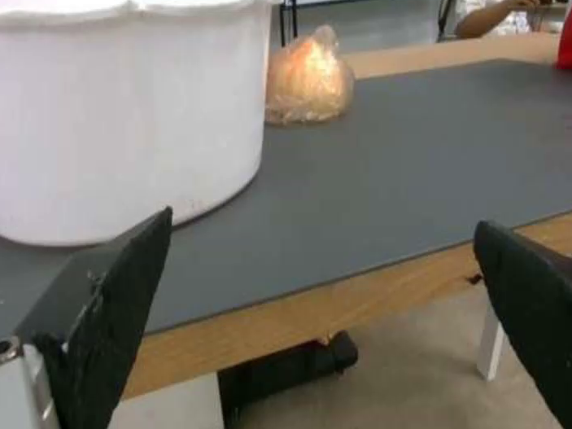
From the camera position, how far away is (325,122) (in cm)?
40.3

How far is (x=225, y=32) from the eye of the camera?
0.210 metres

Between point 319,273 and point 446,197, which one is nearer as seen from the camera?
point 319,273

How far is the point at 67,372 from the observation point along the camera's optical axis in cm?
8.0

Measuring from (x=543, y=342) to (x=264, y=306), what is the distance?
0.113 meters

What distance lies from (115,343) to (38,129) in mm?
132

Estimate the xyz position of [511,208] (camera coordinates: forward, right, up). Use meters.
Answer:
(0.232, 0.134, 0.002)

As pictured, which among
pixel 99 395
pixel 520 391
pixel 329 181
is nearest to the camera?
pixel 99 395

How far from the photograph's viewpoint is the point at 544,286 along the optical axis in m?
0.095

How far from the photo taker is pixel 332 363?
1.284 meters

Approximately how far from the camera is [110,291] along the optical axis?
0.096m

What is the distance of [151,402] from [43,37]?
101.1cm

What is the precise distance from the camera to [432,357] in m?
1.300

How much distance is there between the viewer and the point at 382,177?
282mm

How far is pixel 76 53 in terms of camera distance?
0.183 metres

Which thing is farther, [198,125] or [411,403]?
[411,403]

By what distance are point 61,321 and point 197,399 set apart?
1.094 m

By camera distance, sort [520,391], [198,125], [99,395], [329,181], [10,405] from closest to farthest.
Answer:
[10,405], [99,395], [198,125], [329,181], [520,391]

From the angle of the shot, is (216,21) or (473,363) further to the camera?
(473,363)

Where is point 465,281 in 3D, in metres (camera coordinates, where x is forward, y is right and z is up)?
(0.216, 0.100, -0.028)

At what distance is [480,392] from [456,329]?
257mm

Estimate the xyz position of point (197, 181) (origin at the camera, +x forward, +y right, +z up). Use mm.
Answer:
(233, -52, 15)

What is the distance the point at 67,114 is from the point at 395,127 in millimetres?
279
